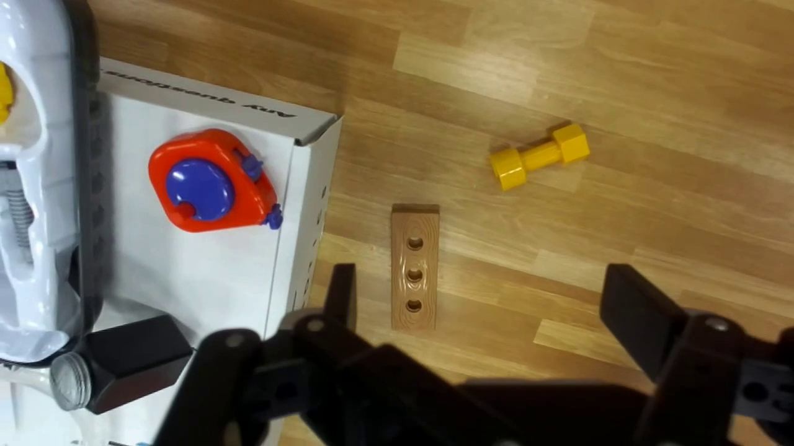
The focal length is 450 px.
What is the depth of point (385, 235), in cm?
40.2
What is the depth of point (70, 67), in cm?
21.3
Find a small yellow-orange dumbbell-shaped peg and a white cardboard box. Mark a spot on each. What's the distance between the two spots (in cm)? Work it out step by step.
Small yellow-orange dumbbell-shaped peg: at (566, 149), depth ≈ 33.8 cm
White cardboard box: at (224, 279), depth ≈ 29.5 cm
Gap across the image ≈ 25.4 cm
Depth gap = 33.8 − 29.5 = 4.3 cm
Straight-line distance = √(gap across the image² + depth gap²) = √(25.4² + 4.3²) = 25.8 cm
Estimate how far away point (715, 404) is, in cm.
8.1
